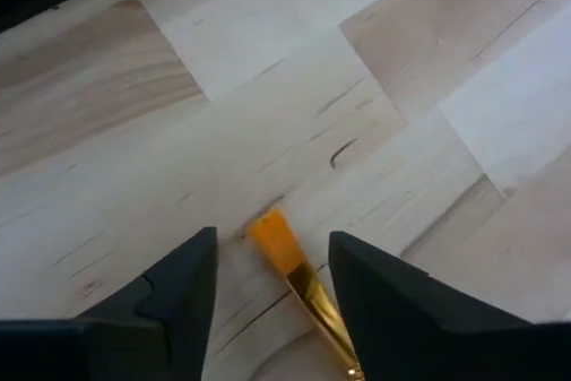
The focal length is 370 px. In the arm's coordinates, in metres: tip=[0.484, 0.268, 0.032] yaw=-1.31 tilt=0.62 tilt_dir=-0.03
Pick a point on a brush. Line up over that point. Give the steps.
Brush: at (271, 233)
Where the gripper would land: (272, 245)
Error right in the image ~ 0.000 m
Error up in the image ~ 0.004 m
Image right, in the arm's axes = (cos(yaw), sin(yaw)) = (cos(-1.31), sin(-1.31)) = (0.258, -0.966)
Image up, in the arm's axes = (-sin(yaw), cos(yaw)) = (0.966, 0.258)
Move = error right * image right + error up * image up = 0.000 * (0.258, -0.966) + 0.004 * (0.966, 0.258) = (0.004, 0.001) m
New position = tip + move = (0.484, 0.268) + (0.004, 0.001) = (0.488, 0.269) m
Length of the move = sqrt(0.004**2 + 0.001**2) = 0.004 m
Lined up before moving (within 0.02 m)? 0.004 < 0.02, so yes
